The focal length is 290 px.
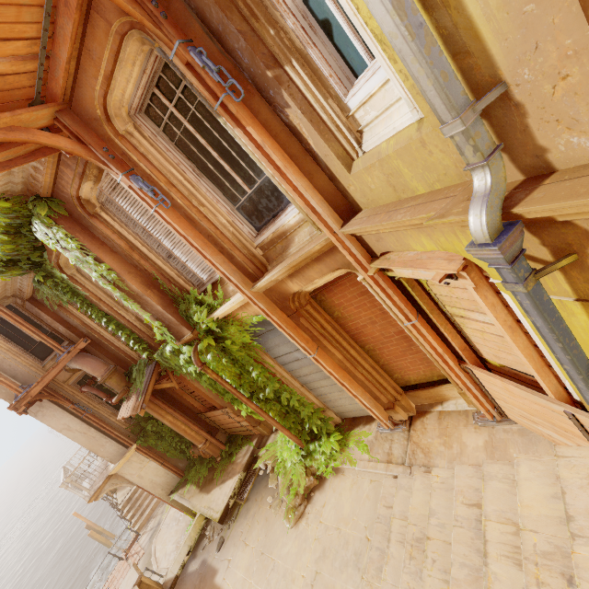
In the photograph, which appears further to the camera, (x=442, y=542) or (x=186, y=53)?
(x=442, y=542)

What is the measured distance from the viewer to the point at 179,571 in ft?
27.7

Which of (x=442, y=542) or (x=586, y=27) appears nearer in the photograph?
(x=586, y=27)

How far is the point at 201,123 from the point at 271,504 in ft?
29.4

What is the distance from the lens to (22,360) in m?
10.4

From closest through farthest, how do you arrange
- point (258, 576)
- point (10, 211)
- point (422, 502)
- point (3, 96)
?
point (3, 96), point (422, 502), point (10, 211), point (258, 576)

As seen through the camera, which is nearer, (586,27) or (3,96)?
(586,27)

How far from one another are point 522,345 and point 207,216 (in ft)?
15.7

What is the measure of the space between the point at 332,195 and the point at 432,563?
516cm

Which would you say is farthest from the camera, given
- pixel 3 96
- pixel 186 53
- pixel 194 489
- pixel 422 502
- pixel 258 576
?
pixel 194 489

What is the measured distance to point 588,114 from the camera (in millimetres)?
1330

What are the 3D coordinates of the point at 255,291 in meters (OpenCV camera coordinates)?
(-0.72, -0.06, 5.45)

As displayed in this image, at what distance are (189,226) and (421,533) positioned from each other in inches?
242

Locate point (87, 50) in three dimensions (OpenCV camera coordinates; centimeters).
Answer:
(-265, -314, 378)

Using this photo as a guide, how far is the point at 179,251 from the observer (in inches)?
231

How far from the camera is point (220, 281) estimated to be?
626 centimetres

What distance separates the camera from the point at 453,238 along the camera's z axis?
2.62 m

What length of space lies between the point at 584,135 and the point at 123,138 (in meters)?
5.33

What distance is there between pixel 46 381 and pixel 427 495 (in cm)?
1101

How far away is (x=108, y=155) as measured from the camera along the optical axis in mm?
4531

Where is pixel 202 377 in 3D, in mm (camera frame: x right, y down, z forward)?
(-2623, 2362, 8352)

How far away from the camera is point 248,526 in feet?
26.0

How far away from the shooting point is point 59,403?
10.7 m
